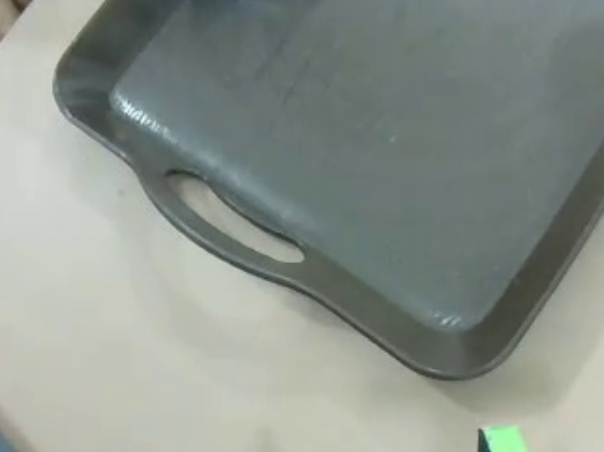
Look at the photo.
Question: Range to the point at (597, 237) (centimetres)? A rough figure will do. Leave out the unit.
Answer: 30

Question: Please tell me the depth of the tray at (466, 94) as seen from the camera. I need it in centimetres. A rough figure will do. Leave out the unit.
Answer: 33

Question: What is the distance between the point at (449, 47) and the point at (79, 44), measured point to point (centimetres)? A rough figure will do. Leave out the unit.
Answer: 20

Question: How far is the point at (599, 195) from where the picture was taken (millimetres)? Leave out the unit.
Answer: 279

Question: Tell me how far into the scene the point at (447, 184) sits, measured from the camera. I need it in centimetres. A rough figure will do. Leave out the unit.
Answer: 32

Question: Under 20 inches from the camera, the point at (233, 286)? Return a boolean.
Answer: True

